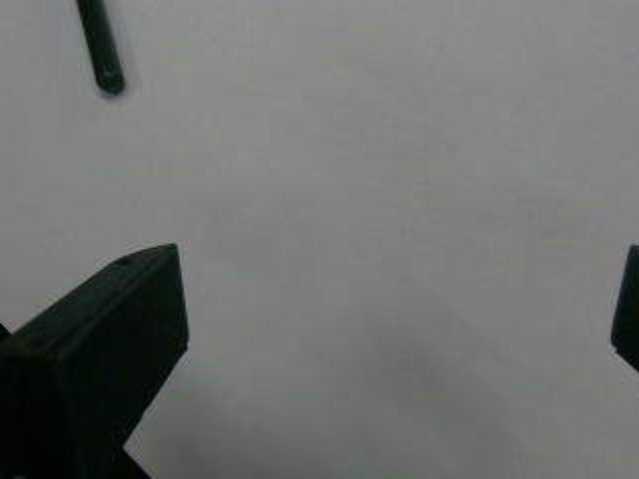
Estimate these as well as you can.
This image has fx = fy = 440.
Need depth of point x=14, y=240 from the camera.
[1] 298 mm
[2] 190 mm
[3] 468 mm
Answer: 2
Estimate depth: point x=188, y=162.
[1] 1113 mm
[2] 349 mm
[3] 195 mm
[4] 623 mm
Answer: 3
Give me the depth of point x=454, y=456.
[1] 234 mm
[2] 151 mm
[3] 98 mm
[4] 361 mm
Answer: 2
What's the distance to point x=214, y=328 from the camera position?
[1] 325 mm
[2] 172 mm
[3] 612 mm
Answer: 2
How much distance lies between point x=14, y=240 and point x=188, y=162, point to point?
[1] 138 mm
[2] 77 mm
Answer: 2
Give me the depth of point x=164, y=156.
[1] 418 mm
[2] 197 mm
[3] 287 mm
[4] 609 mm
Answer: 2
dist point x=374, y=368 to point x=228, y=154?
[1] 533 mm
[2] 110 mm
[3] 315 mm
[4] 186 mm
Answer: 2
